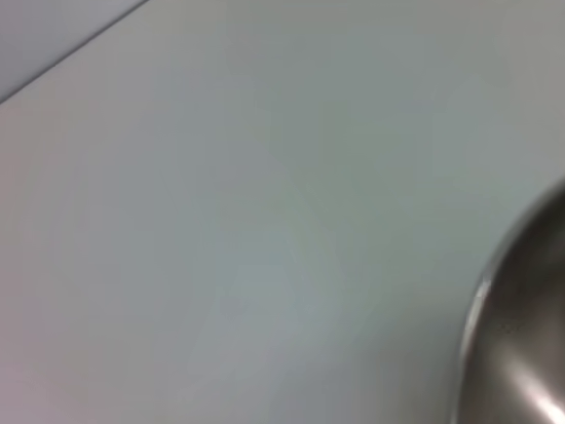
In camera coordinates, the point at (13,355) has a depth of 0.283 metres.
The point at (289,350) sits 0.279 metres from the camera.
The camera is separated from the point at (142,133) by 0.332 metres.
The camera is separated from the point at (290,84) by 0.342 metres.
The point at (67,108) is at a depth of 0.340 metres.
Straight-line distance, the point at (289,350) to the point at (67,108): 0.179 metres.
From the point at (13,355) to the point at (142,133) it is 0.126 metres.
The real-world distance between the point at (290,84) and the point at (387,308) is approximately 0.134 metres.
